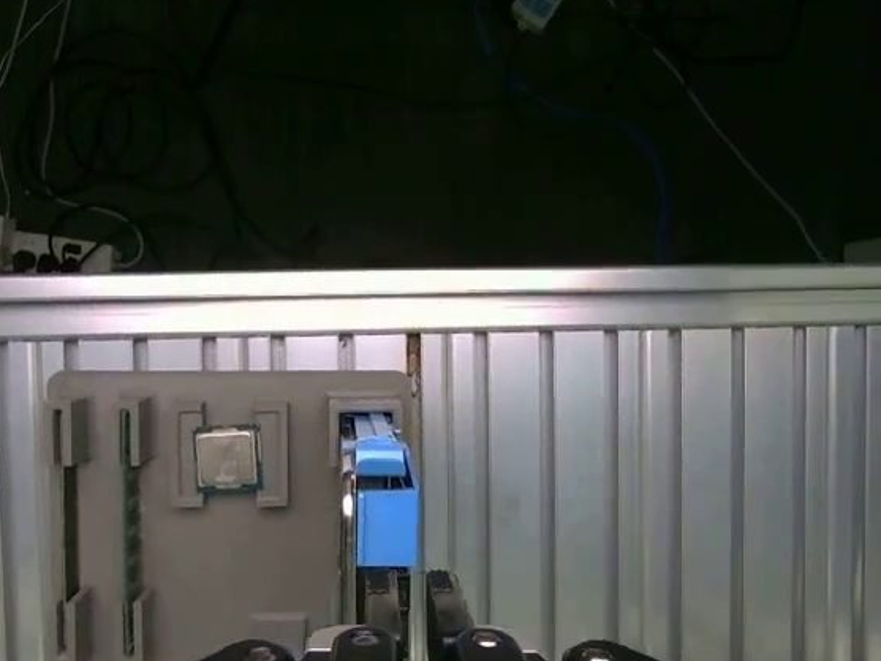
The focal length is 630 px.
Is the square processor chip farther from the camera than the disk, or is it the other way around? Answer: the square processor chip
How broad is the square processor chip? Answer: around 3.5 cm
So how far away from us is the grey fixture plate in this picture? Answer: around 36.2 cm
